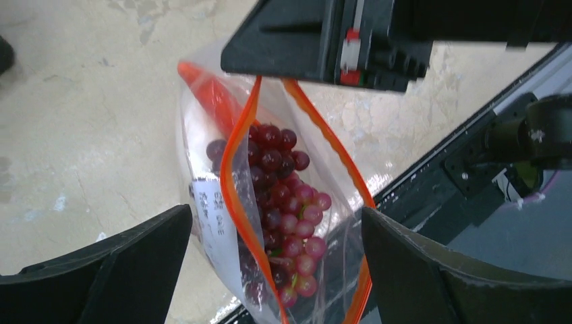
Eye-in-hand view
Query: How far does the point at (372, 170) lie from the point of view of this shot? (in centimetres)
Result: ~43.2 cm
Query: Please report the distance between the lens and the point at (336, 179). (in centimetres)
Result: ~41.9 cm
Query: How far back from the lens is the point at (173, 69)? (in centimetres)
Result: ~39.8 cm
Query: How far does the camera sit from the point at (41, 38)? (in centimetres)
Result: ~37.6 cm
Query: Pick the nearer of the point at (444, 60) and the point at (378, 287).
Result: The point at (378, 287)
